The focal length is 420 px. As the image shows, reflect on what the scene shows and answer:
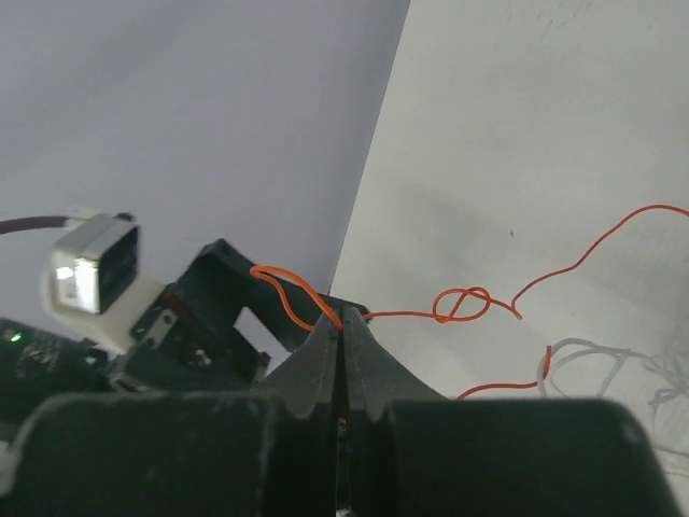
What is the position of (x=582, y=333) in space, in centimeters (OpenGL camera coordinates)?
(17.8, -5.2, -31.3)

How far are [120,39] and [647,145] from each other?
54.8 centimetres

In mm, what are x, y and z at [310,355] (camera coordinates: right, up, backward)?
(-8, -21, -97)

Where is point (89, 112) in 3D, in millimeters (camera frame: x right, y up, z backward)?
(-313, 186, -509)

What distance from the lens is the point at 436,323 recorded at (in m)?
0.455

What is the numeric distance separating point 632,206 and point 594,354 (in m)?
0.109

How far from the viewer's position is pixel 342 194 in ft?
2.297

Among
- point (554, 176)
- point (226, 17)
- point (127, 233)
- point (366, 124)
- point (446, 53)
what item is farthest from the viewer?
point (366, 124)

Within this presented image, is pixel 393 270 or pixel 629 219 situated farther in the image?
pixel 393 270

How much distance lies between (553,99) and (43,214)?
598 millimetres

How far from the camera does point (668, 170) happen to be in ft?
0.892

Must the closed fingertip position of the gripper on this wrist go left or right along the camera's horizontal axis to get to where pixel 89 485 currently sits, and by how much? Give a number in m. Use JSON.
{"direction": "left", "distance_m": 0.017}

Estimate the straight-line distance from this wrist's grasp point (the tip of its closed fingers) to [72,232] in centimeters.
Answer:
15.2

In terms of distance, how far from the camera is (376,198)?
1.907ft

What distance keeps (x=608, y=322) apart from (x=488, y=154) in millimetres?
192

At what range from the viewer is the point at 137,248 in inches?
9.32

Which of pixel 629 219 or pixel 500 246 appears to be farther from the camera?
pixel 500 246

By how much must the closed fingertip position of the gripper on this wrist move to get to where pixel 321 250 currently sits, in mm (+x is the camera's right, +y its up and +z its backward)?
(-41, 42, -581)

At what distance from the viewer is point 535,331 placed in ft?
1.140

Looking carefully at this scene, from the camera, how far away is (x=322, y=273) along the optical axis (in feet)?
2.464

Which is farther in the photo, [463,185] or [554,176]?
[463,185]

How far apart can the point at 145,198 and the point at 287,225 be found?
21.3 centimetres

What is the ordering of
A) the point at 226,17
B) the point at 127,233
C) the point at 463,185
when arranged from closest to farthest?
the point at 127,233 < the point at 463,185 < the point at 226,17

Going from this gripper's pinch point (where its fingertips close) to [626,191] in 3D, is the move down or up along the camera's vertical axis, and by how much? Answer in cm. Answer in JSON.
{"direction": "up", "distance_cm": 6.9}

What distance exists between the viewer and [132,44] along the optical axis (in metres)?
0.498

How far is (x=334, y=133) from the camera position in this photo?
25.53 inches

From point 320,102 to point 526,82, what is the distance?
1.069ft
